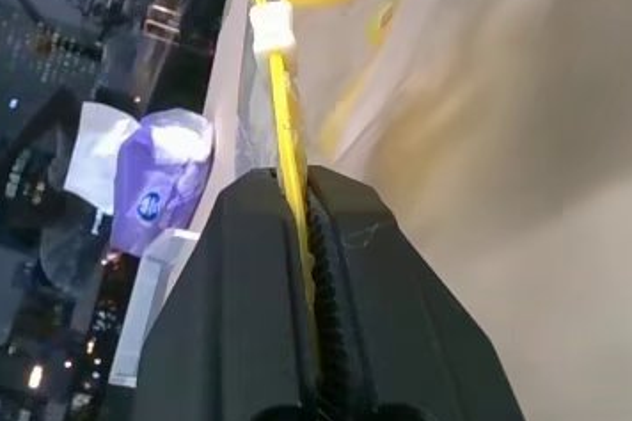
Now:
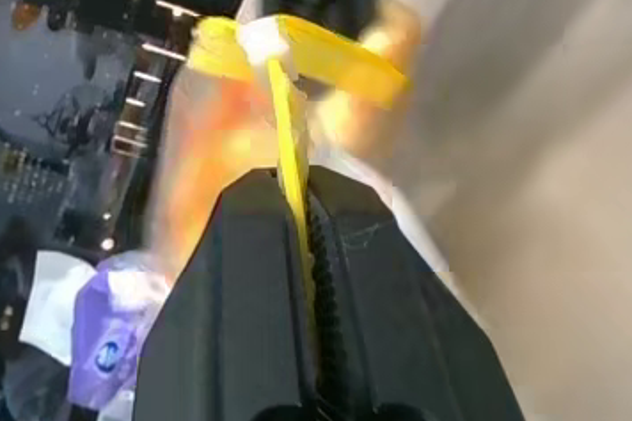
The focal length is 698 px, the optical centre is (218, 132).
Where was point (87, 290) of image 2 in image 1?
[131, 142]
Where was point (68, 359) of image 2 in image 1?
[110, 208]
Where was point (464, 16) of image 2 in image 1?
out of view
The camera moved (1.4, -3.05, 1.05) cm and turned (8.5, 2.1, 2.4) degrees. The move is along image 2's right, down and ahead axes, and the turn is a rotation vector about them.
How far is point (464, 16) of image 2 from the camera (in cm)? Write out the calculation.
In image 1: out of view, so can't triangulate
Depth ≈ 23.5 cm
